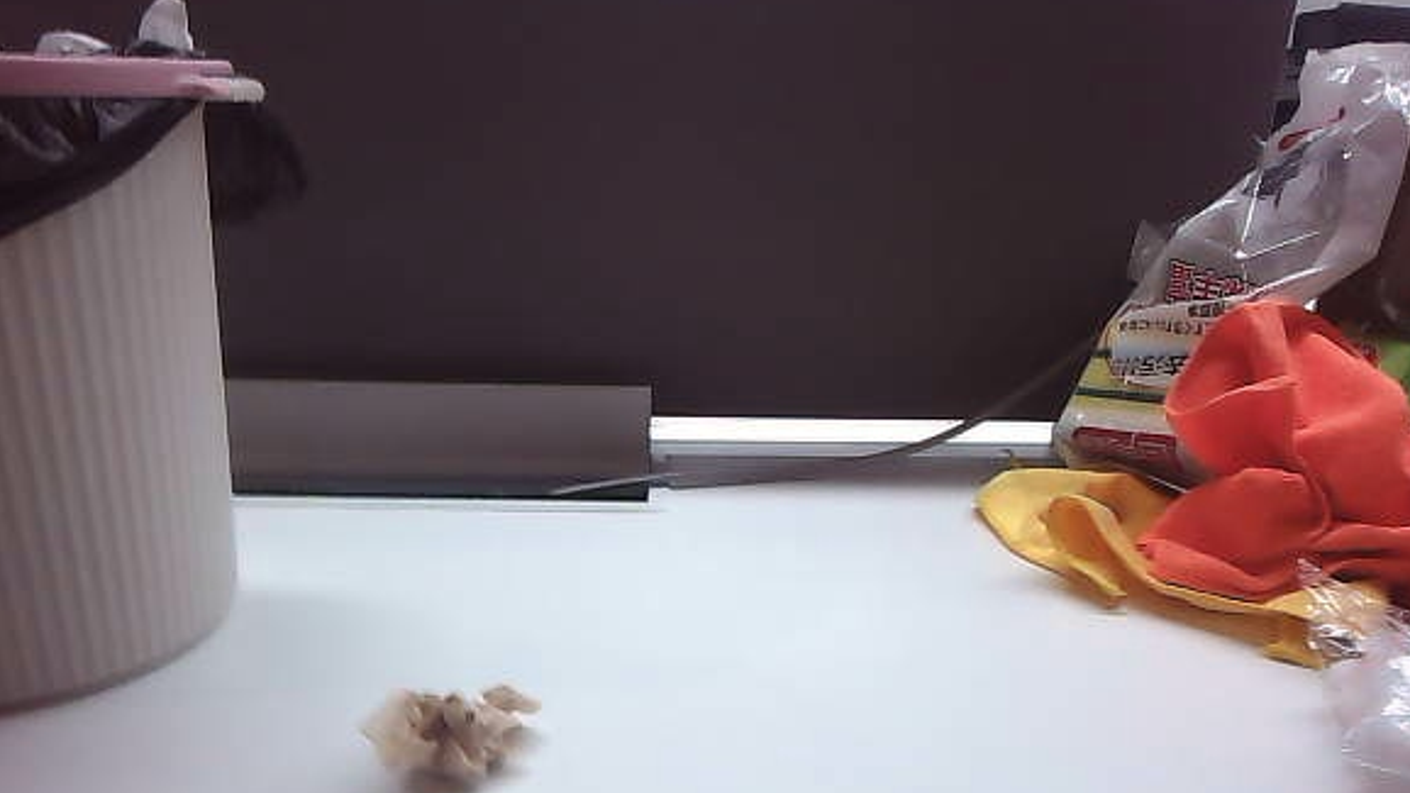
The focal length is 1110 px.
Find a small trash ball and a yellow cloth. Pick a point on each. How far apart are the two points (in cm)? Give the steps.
Small trash ball: at (447, 730), depth ≈ 42.4 cm
Yellow cloth: at (1098, 540), depth ≈ 60.4 cm
Offset across the image ≈ 32.6 cm
Depth offset = 60.4 − 42.4 = 18.0 cm
Straight-line distance = √(offset across the image² + depth offset²) = √(32.6² + 18.0²) = 37.2 cm
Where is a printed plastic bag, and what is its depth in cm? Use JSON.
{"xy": [1235, 259], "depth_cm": 68.1}
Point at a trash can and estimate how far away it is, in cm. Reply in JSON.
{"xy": [40, 379], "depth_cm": 42.7}
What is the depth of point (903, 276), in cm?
79.0
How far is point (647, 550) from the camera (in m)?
0.646
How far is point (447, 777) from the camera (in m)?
0.431
